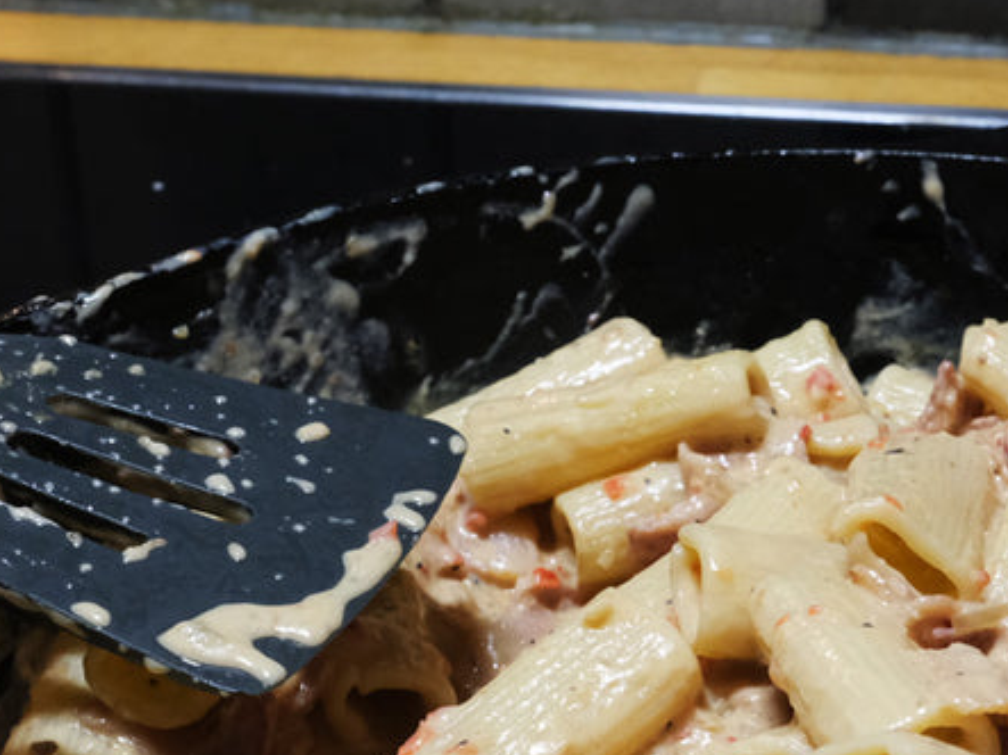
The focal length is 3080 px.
Work out how far the spatula slot seen at (x=130, y=476) is from the camera's viewpoint. In centimeters, please. Round it. Just the number. Answer: 41
